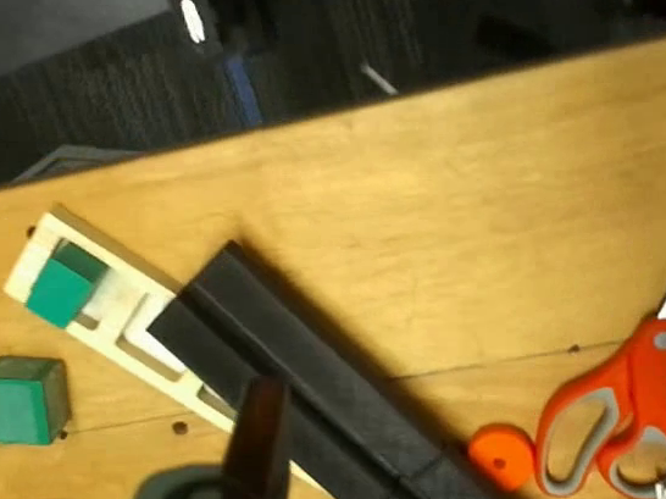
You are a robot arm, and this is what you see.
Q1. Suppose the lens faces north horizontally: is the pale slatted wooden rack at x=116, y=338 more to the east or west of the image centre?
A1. West

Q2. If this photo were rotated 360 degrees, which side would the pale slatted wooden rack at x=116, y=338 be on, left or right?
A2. Left

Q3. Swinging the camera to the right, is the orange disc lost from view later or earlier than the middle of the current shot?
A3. Later

